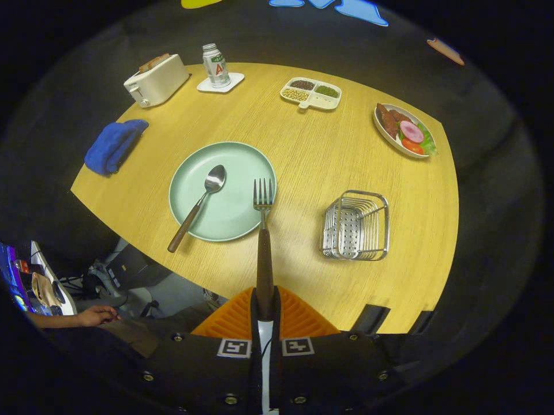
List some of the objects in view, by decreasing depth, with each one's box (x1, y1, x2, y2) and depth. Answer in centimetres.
white divided tray: [279, 77, 342, 110]; 40.5 cm
spoon with brown handle: [168, 165, 226, 252]; 35.2 cm
light green plate: [169, 142, 277, 242]; 34.5 cm
bowl of food: [373, 103, 436, 159]; 34.1 cm
metal wire basket: [322, 190, 390, 261]; 31.0 cm

